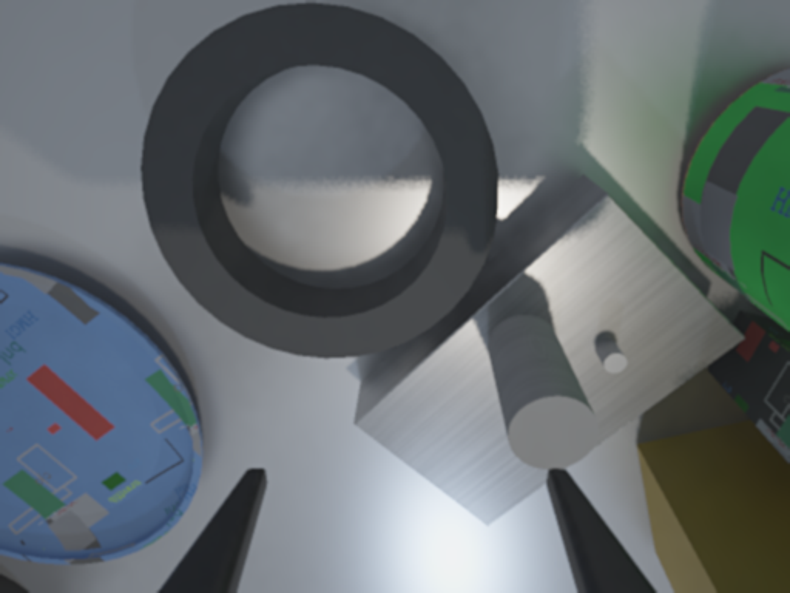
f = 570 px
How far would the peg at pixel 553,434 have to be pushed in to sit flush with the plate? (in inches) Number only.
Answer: 2
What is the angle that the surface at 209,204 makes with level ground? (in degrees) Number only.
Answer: 90
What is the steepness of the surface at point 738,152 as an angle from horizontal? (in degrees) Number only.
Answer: 90
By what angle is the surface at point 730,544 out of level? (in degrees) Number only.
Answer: 90
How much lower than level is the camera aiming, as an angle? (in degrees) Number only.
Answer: 66
